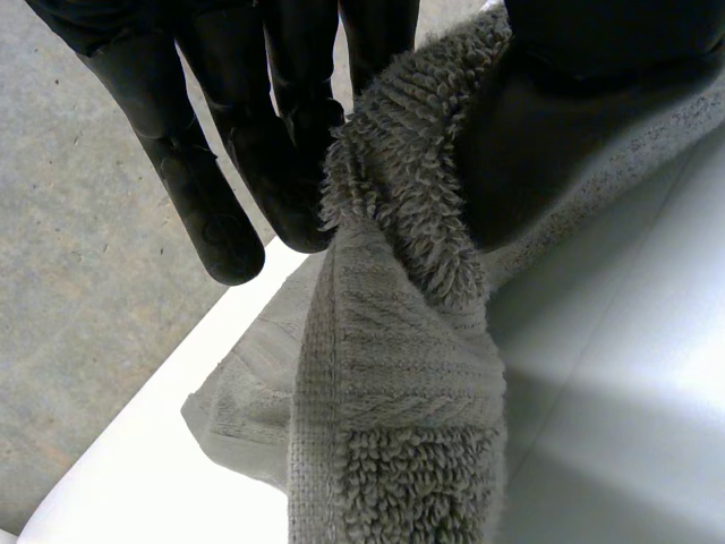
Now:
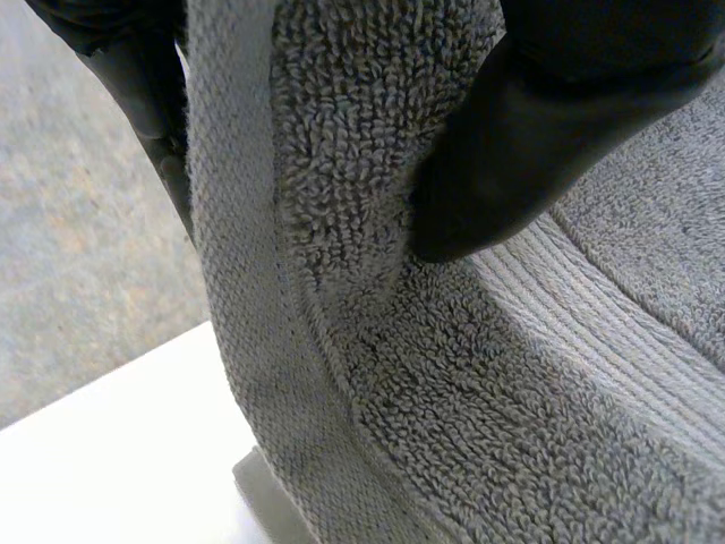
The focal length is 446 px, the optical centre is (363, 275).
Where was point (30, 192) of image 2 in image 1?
[20, 264]
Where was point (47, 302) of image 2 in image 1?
[75, 343]
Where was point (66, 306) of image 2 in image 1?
[91, 341]
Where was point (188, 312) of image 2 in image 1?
[190, 309]
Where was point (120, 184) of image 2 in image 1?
[88, 228]
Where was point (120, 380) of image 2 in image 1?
[158, 382]
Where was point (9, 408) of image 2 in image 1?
[86, 431]
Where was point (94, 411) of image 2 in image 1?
[147, 412]
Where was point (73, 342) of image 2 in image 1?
[109, 367]
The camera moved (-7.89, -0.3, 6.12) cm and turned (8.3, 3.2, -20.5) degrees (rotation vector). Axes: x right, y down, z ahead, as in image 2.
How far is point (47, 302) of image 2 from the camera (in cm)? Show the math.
Match in image 1: (75, 343)
Lens distortion: small
With the camera's turn undone = (75, 343) rotated by (-8.3, -3.2, 20.5) degrees = (16, 296)
Shift in x = 16 - 47 = -31 px
Pixels from centre = 16 - 363 = -347 px
Depth = (focal length * move right - pixels from centre * move ahead) / shift = (446 * (-7.89) - (-347) * 6.12) / (-31) = (-3518.94 - (-2123.64)) / (-31) = -1395.3 / (-31) = 45.0 cm
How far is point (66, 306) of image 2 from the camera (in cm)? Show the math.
Match in image 1: (91, 341)
Lens distortion: small
With the camera's turn undone = (91, 341) rotated by (-8.3, -3.2, 20.5) degrees = (33, 300)
Shift in x = 33 - 66 = -33 px
Pixels from centre = 33 - 363 = -330 px
Depth = (focal length * move right - pixels from centre * move ahead) / shift = (446 * (-7.89) - (-330) * 6.12) / (-33) = (-3518.94 - (-2019.6)) / (-33) = -1499.34 / (-33) = 45.4 cm
